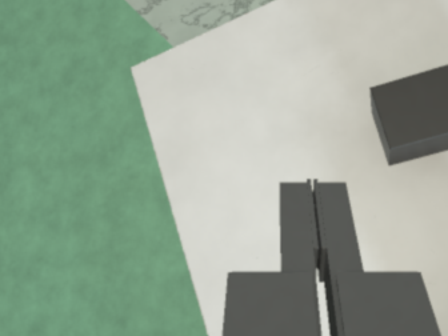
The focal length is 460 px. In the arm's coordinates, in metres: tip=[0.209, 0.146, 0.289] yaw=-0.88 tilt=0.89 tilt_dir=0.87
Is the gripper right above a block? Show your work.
Block: at (447, 107)
Where the gripper would land if lowered straight down: (360, 232)
Offset right in the image ≈ 0.071 m
Offset up in the image ≈ 0.086 m
Image right, in the arm's axes = (cos(yaw), sin(yaw)) = (cos(-0.88), sin(-0.88)) = (0.637, -0.771)
Image up, in the arm's axes = (-sin(yaw), cos(yaw)) = (0.771, 0.637)
Move = offset right × image right + offset up × image up = 0.071 × (0.637, -0.771) + 0.086 × (0.771, 0.637) = (0.112, 0.000) m
New position = tip + move = (0.209, 0.146) + (0.112, 0.000) = (0.321, 0.146) m
Distance to move = √(0.112² + 0.000²) = 0.112 m
Lined up (within 0.02 m)? 0.112 ≥ 0.02, so no
